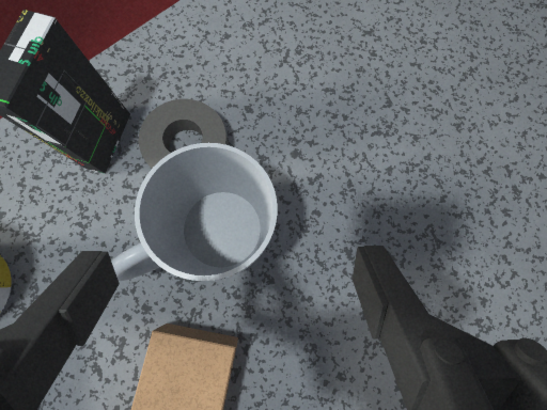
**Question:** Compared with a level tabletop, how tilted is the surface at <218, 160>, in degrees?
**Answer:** Roughly 88°.

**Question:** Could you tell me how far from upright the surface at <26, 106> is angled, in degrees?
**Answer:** Roughly 0°.

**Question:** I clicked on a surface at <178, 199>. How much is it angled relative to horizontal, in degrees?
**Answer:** Roughly 83°.

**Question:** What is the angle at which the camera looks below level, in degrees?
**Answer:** Roughly 77°.

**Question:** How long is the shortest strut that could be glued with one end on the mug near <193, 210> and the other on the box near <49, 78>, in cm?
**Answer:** Roughly 6.9 cm.

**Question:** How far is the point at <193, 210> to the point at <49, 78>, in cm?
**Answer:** Roughly 12.5 cm.

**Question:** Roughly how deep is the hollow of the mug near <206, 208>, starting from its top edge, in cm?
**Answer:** Roughly 7.7 cm.

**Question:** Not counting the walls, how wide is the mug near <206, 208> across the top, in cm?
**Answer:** Roughly 7.5 cm.

